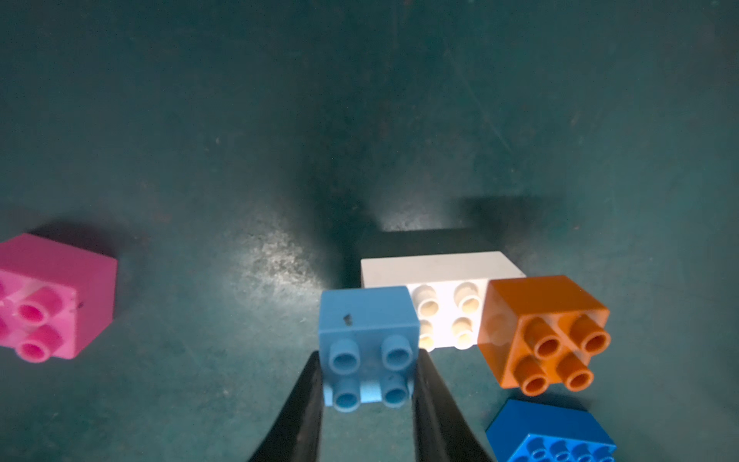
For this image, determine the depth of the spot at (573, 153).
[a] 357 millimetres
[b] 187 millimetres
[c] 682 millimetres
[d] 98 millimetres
d

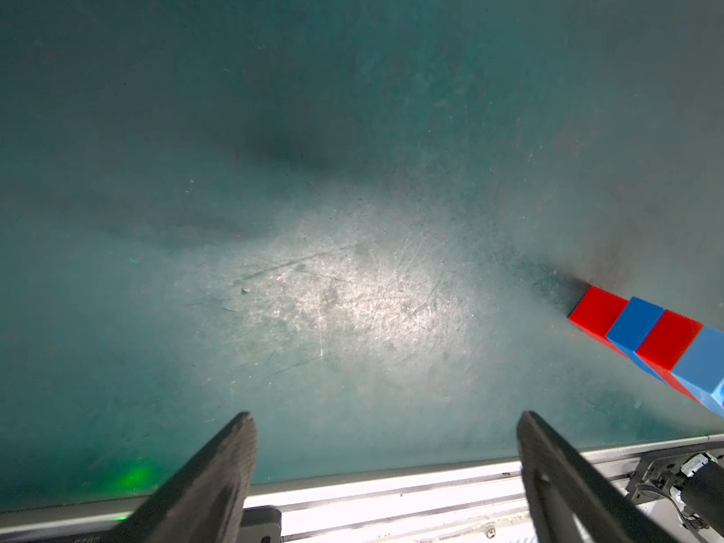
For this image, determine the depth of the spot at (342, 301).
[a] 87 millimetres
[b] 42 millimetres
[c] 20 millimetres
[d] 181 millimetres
d

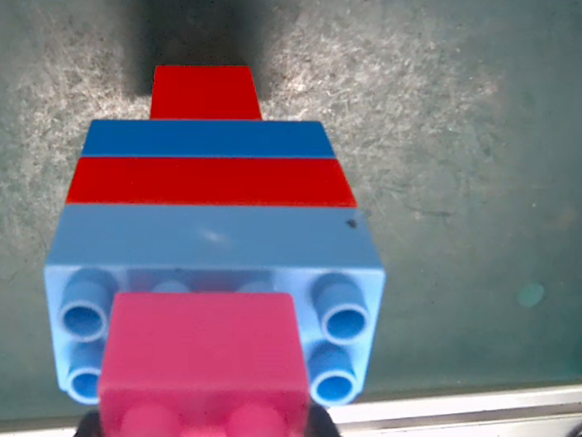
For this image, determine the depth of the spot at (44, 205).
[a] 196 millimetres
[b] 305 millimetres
a

